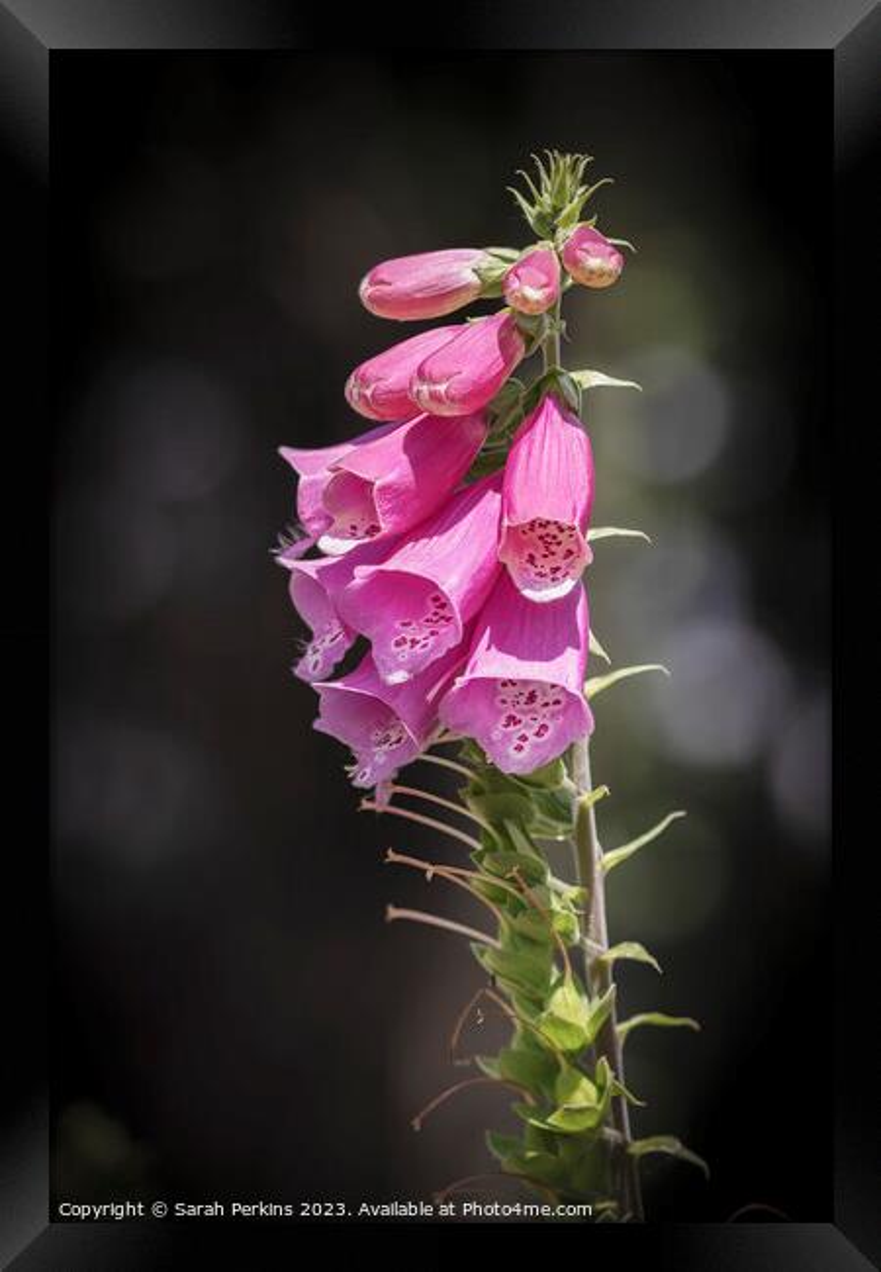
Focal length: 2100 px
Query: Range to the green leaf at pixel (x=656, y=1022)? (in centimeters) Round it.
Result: 48
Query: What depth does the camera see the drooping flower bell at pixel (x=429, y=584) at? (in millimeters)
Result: 425
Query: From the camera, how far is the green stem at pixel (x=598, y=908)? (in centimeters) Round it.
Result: 44
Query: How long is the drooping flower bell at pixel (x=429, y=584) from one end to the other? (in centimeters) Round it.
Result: 5
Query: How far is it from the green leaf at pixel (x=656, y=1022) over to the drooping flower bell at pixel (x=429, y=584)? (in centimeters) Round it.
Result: 12
